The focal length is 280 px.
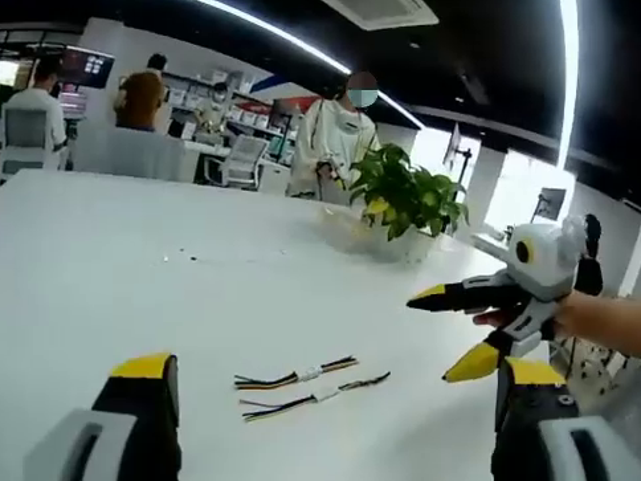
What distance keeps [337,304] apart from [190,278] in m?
0.243

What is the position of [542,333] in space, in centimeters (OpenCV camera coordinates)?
(21.6, 9.4, 20.0)

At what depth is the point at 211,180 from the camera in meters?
2.899

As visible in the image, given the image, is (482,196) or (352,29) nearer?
(352,29)

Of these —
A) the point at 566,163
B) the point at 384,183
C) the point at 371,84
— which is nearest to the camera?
the point at 384,183

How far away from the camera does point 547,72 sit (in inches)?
75.96

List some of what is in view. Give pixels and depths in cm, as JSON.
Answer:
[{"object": "desk", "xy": [458, 333], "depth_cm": 47.4}]

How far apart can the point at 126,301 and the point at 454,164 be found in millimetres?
2460

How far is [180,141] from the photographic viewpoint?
92.8 cm

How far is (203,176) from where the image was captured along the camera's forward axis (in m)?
2.874

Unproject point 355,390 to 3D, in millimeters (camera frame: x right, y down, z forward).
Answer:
(36, 167, 278)

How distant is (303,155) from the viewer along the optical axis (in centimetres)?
152.8

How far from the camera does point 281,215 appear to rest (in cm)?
93.7

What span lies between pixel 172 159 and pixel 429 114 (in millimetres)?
5631

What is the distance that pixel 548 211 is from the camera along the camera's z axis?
220.7 centimetres

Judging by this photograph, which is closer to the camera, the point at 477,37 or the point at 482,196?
the point at 477,37

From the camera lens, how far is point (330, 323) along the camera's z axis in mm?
400

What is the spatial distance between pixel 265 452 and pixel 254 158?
308.3cm
